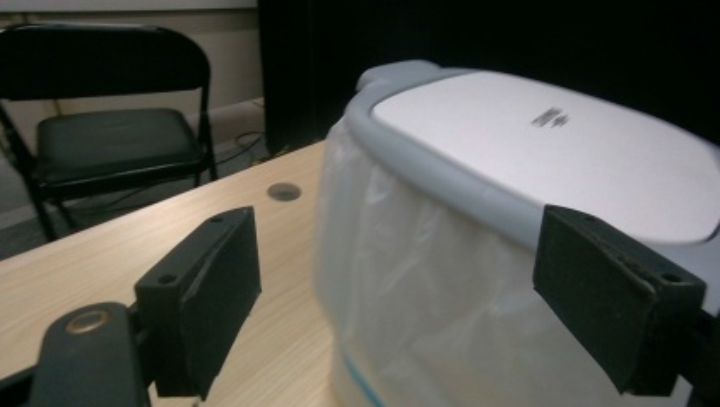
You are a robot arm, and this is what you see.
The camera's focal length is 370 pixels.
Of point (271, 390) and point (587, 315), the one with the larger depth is point (271, 390).
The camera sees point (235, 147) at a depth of 202.8 cm.
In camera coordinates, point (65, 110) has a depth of 129.5 cm.
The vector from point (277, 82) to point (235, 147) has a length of 61.0 cm.
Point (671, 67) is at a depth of 78.1 cm.
